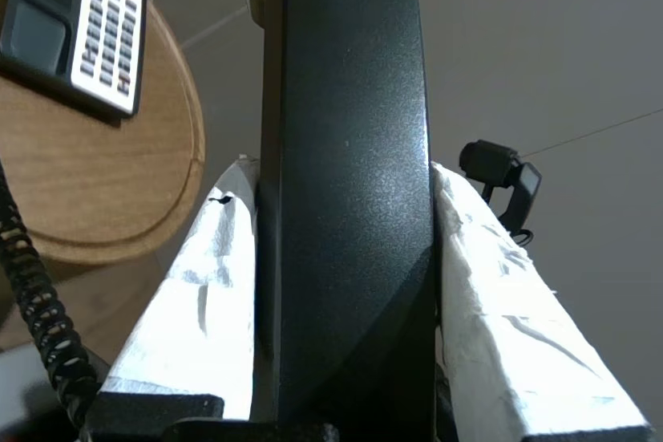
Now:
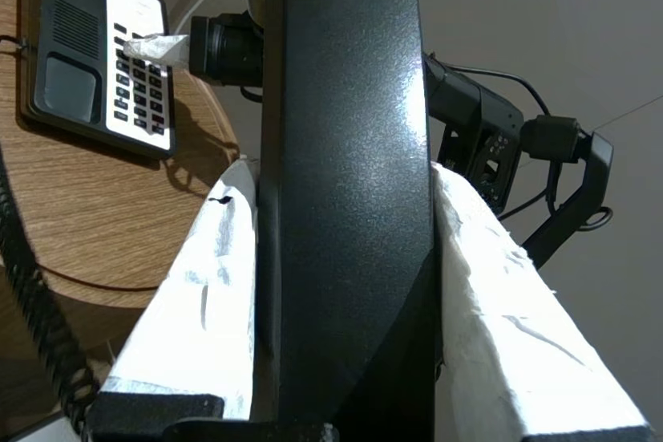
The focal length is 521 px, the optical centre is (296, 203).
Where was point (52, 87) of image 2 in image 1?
[20, 31]
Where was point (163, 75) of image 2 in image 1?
[136, 33]
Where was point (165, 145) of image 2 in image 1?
[128, 105]
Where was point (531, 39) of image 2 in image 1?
[500, 53]
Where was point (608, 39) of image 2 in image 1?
[569, 65]
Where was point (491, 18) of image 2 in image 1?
[466, 27]
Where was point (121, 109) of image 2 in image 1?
[88, 63]
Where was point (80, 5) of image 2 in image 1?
out of view
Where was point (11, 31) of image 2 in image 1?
out of view
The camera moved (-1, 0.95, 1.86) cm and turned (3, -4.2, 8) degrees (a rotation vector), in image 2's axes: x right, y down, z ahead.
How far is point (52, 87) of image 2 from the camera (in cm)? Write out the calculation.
Match in image 1: (20, 31)
Lens distortion: small
Corrected for the turn = (20, 31) rotated by (-3, 4.2, -8) degrees = (52, 102)
Parallax in y = 102 − 87 = 15 px
Pixels from centre = 102 − 203 = -101 px
Depth = (focal length × move down − pixels from centre × move ahead) ÷ parallax = (521 × 0.95 − (-101) × 1.86) ÷ 15 = (494.95 − (-187.86)) ÷ 15 = 682.81 ÷ 15 = 45.5 cm
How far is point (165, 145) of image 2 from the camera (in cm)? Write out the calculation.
Match in image 1: (128, 105)
Lens distortion: small
Corrected for the turn = (128, 105) rotated by (-3, 4.2, -8) degrees = (161, 156)
Parallax in y = 156 − 145 = 11 px
Pixels from centre = 156 − 203 = -47 px
Depth = (focal length × move down − pixels from centre × move ahead) ÷ parallax = (521 × 0.95 − (-47) × 1.86) ÷ 11 = (494.95 − (-87.42)) ÷ 11 = 582.37 ÷ 11 = 52.9 cm
